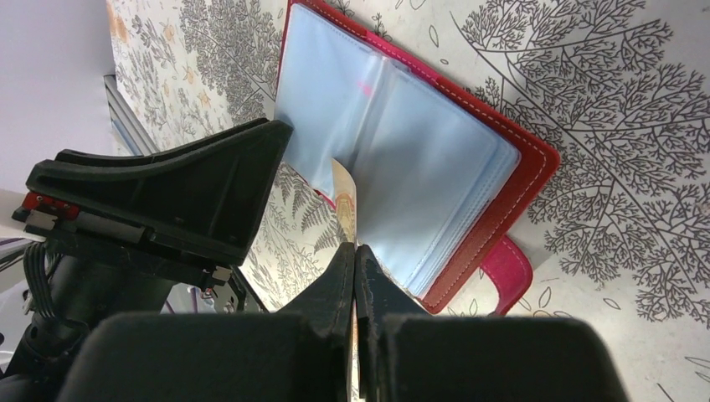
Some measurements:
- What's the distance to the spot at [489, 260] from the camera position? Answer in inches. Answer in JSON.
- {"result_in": 6}
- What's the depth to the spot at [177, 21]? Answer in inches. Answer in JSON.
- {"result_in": 12}
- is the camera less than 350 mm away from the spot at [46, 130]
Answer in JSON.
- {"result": false}
